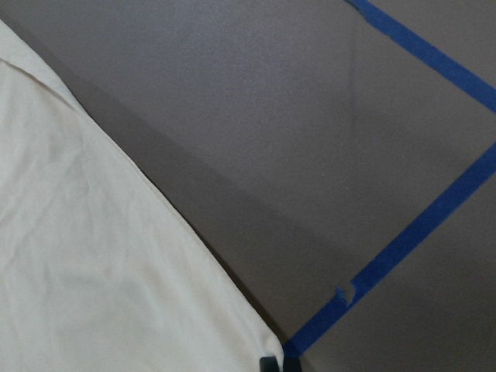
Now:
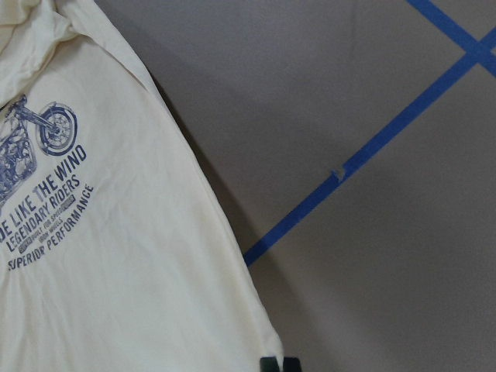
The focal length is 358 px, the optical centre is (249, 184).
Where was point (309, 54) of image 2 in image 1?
[298, 131]
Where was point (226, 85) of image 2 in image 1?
[194, 171]
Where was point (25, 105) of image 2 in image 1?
out of view
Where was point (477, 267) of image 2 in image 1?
out of view
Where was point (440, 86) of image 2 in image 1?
[478, 173]
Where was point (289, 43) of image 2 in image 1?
[271, 118]
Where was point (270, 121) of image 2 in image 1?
[251, 218]
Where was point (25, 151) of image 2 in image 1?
out of view
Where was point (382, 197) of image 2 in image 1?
[410, 329]
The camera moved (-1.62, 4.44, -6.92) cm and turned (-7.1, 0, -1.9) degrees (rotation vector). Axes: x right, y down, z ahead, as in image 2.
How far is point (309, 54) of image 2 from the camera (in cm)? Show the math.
In image 1: (298, 131)
Lens distortion: small
Without the rotation = (298, 131) rotated by (7.1, 0, 1.9) degrees = (302, 86)
Shift in y = 86 - 54 = 32 px
Pixels from centre = 86 - 184 = -98 px
Depth = (focal length * move down - pixels from centre * move ahead) / shift = (358 * 4.44 - (-98) * (-6.92)) / 32 = (1589.52 - 678.16) / 32 = 911.36 / 32 = 28.5 cm
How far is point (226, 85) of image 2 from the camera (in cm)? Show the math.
In image 1: (194, 171)
Lens distortion: small
Without the rotation = (194, 171) rotated by (7.1, 0, 1.9) degrees = (195, 124)
Shift in y = 124 - 85 = 39 px
Pixels from centre = 124 - 184 = -60 px
Depth = (focal length * move down - pixels from centre * move ahead) / shift = (358 * 4.44 - (-60) * (-6.92)) / 39 = (1589.52 - 415.2) / 39 = 1174.32 / 39 = 30.1 cm
